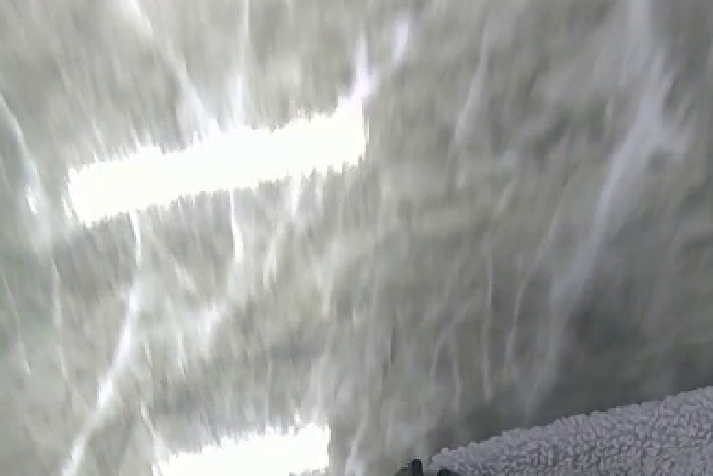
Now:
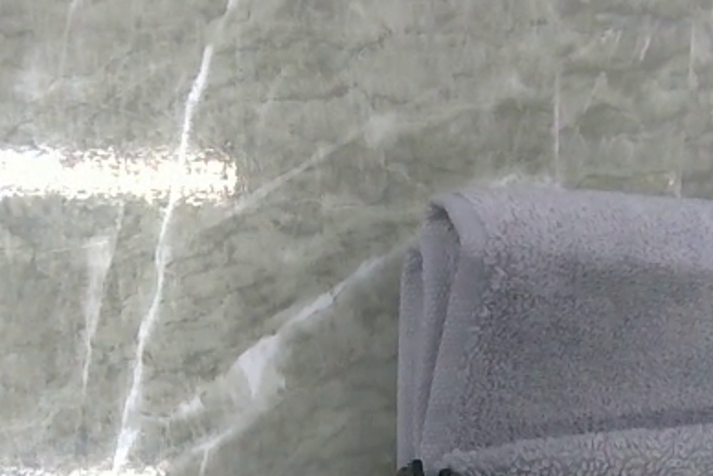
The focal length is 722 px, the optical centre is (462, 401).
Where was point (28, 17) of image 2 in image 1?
out of view
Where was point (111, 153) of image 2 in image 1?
out of view
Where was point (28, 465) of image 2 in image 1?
out of view
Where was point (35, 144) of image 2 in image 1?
out of view
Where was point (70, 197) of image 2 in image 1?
out of view
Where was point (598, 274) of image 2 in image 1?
out of view
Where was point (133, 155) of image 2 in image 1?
out of view
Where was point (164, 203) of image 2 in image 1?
out of view
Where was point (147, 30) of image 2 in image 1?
out of view
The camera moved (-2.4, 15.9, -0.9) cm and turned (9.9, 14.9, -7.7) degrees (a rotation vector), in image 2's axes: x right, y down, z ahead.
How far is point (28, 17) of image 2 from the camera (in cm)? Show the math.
Same point in image 1: out of view, so can't triangulate
Estimated depth ~ 15.2 cm
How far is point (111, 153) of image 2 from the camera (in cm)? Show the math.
Same point in image 1: out of view, so can't triangulate
Estimated depth ~ 16.1 cm
